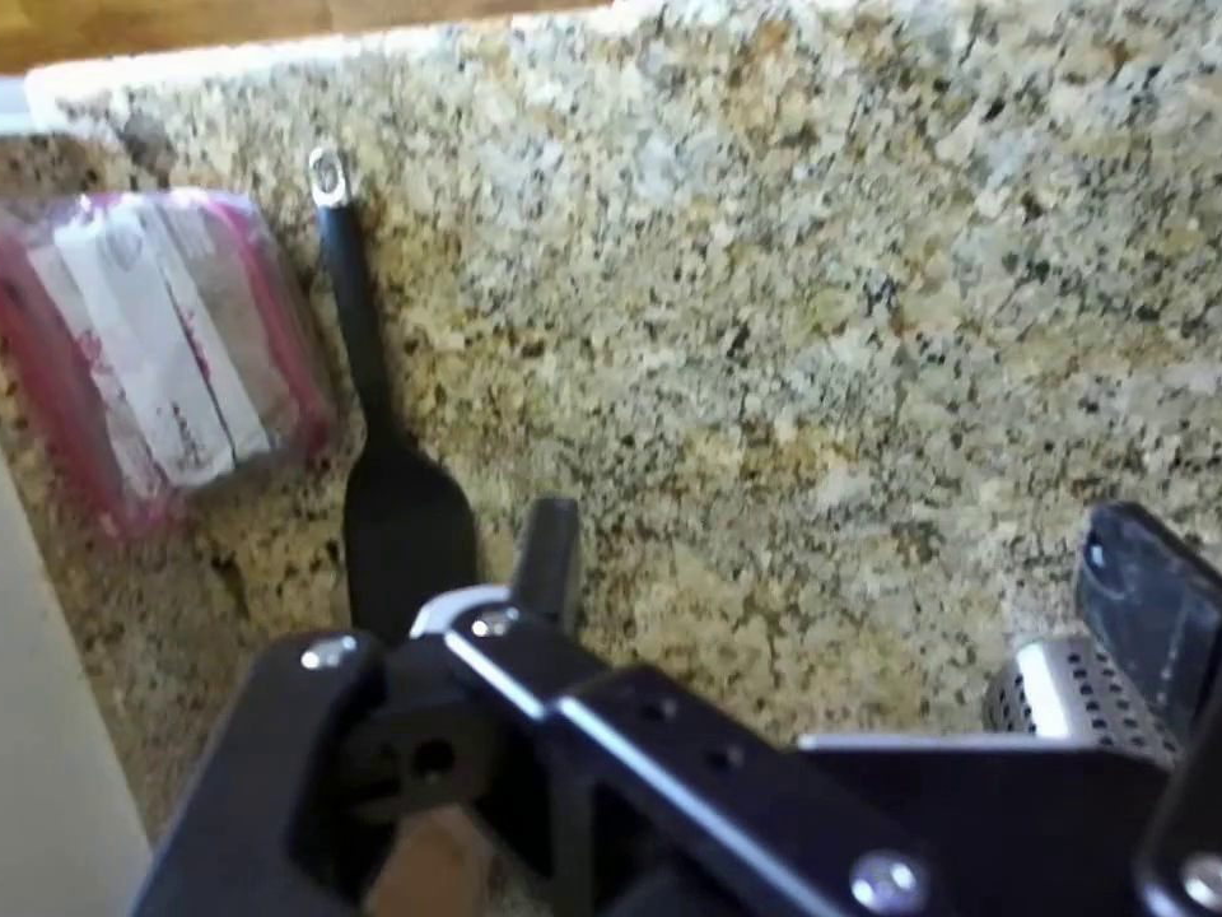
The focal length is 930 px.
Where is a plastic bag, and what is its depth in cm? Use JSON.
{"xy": [143, 307], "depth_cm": 52.5}
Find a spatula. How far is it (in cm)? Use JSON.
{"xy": [409, 520], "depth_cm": 63.1}
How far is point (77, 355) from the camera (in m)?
0.531
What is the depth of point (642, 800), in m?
0.084
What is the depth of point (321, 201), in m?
0.552
